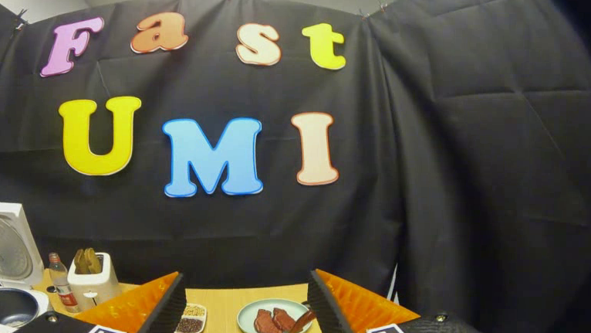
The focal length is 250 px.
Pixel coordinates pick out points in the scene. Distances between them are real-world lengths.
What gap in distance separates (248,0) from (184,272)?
1.280 meters

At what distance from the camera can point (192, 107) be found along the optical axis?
76.5cm

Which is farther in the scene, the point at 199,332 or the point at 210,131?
the point at 210,131

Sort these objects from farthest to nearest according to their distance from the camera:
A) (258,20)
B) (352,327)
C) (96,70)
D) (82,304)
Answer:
(258,20) > (96,70) > (82,304) > (352,327)

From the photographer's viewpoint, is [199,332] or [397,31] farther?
[397,31]

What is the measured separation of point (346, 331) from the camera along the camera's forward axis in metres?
0.079

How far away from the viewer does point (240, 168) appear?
815mm

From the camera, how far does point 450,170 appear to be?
73.8 centimetres

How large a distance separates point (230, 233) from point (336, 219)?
39.1 centimetres

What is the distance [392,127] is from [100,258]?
45.08 inches

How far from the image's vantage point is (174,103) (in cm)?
74.3

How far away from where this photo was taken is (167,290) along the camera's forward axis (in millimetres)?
104

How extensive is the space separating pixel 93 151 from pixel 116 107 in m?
0.194

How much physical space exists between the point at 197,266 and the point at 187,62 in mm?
834

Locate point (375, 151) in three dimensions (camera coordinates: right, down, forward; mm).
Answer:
(321, -66, 956)

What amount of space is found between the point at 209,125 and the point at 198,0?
0.647 m

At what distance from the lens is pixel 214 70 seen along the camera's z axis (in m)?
0.787

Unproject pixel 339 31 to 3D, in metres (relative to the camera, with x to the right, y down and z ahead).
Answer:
(0.237, -0.702, 0.987)

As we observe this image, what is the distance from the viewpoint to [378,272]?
87.8 cm

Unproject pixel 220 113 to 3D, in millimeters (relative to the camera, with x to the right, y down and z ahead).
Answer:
(-250, -205, 799)

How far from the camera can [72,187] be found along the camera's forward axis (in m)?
0.604

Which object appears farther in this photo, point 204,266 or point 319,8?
point 319,8

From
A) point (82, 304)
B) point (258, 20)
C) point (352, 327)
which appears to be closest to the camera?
point (352, 327)
